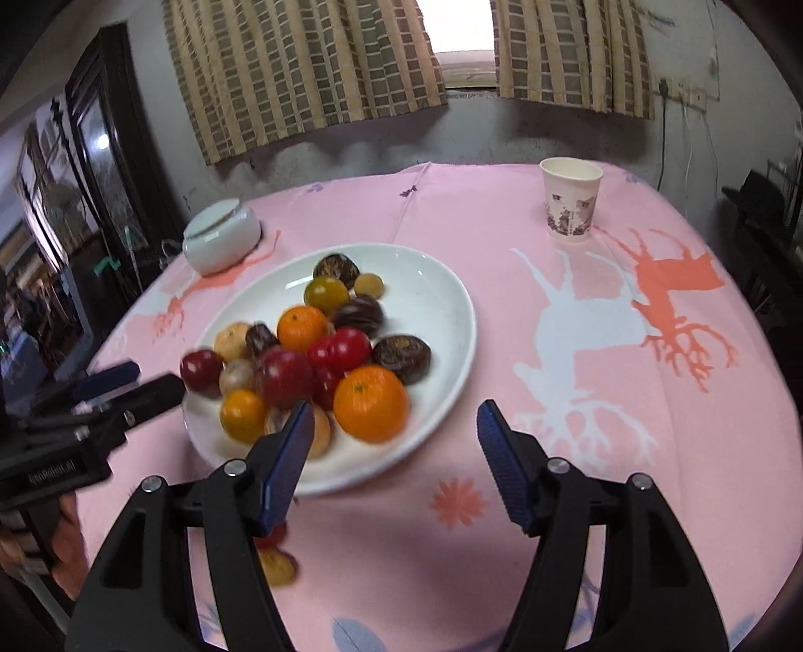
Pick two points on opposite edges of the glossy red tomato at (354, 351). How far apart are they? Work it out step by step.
Real size ≈ 2.8 cm
Opposite edges: (330, 345), (370, 355)
Apparent size = sqrt((370 - 330)^2 + (355 - 345)^2) = 41 px
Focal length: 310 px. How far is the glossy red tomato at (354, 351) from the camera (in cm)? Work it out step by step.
Depth = focal length * real size / apparent size = 310 * 2.8 / 41 = 21.2 cm
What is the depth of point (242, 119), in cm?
78.3
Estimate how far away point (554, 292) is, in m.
0.256
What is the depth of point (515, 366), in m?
0.217
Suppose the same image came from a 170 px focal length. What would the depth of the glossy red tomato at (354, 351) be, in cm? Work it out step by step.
Depth = focal length * real size / apparent size = 170 * 2.8 / 41 = 11.6 cm
